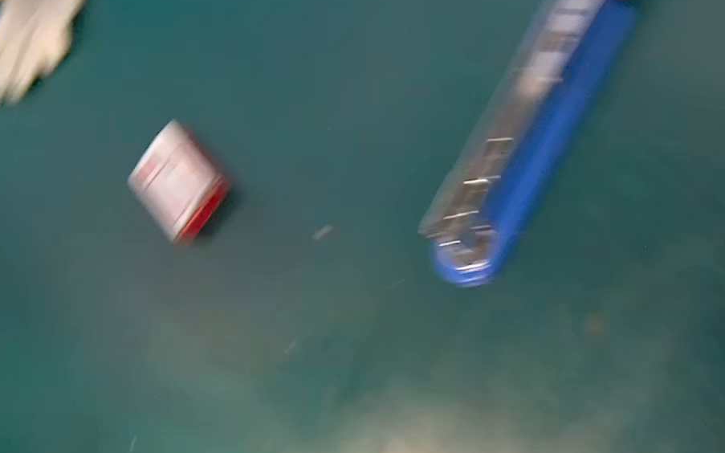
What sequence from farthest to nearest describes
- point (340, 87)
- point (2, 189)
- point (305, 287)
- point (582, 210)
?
point (2, 189) > point (340, 87) > point (305, 287) > point (582, 210)

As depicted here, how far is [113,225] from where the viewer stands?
0.442 m

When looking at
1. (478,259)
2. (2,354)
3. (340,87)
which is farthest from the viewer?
(2,354)

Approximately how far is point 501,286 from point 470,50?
4.95 inches

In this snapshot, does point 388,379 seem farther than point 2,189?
No

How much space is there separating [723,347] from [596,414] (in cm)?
5.9

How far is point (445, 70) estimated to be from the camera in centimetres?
30.4

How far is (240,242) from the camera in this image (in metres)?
0.364

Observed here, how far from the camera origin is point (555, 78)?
244mm

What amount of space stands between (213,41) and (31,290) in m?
0.220

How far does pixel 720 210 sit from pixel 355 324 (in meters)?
0.189

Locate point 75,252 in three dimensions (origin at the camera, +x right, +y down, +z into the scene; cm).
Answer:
(-19.5, 2.0, 46.0)

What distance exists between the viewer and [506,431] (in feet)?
0.762

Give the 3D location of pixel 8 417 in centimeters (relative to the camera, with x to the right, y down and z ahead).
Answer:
(-23.6, 12.8, 45.4)

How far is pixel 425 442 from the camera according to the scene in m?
0.256

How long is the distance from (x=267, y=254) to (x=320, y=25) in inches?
5.51

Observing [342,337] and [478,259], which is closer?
[478,259]

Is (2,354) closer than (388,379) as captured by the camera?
No

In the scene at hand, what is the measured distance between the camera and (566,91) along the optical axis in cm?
24.6

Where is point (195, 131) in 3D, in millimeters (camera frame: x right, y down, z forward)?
(-105, -59, 417)

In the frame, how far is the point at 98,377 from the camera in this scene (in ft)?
1.341

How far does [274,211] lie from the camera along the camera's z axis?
35.4cm

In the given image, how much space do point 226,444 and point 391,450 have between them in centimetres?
10.9
